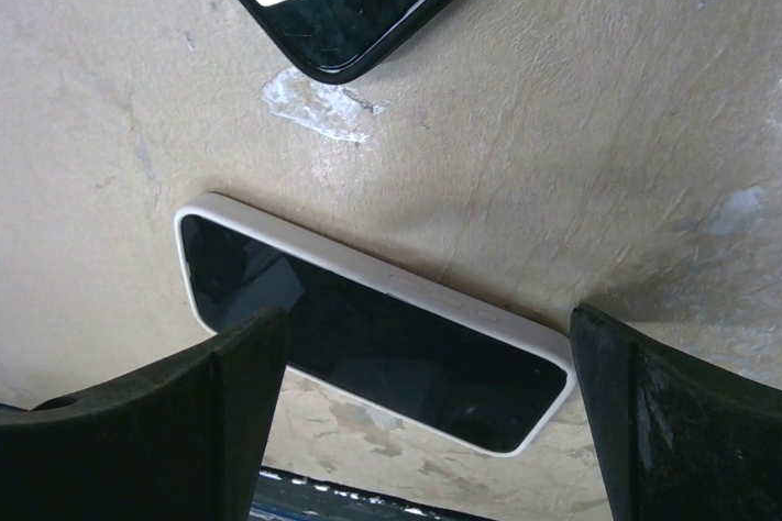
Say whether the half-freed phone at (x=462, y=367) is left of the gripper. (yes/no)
No
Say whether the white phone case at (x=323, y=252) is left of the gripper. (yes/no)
Yes
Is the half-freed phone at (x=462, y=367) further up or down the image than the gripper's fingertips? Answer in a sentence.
In the image, the half-freed phone at (x=462, y=367) appears further down.
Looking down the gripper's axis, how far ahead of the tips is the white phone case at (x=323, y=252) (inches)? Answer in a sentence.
The gripper's remaining advance to be level with the white phone case at (x=323, y=252) is 0.9 in.
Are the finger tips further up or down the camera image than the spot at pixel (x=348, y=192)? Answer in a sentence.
The finger tips are further down in the camera image.
